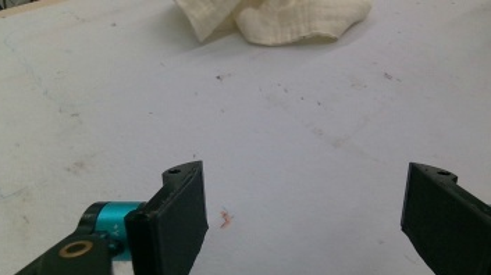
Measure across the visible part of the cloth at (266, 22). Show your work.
True size ~ 16.1 cm
Edge pixels: (191, 22), (355, 22)
Size in pixels = 355 - 191 = 164 px
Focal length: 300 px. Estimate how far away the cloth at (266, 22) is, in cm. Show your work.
Depth = focal length * true size / size in pixels = 300 * 16.1 / 164 = 29.5 cm
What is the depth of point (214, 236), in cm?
16.6
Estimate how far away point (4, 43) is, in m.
0.29
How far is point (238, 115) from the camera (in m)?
0.23
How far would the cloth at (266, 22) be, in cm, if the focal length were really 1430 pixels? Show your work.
Depth = focal length * true size / size in pixels = 1430 * 16.1 / 164 = 140.4 cm
